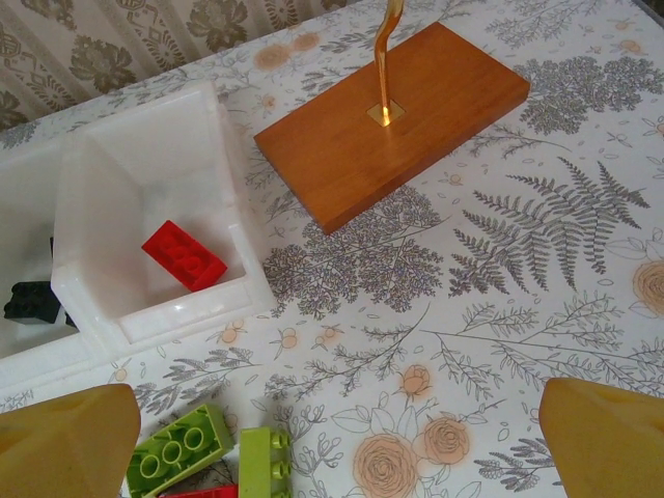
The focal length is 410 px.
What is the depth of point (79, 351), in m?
0.279
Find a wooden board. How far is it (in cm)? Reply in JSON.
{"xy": [339, 161], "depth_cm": 33.6}
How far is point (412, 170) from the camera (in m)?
0.326
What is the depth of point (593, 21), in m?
0.374
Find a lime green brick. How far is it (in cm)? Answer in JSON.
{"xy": [197, 440], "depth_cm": 26.5}
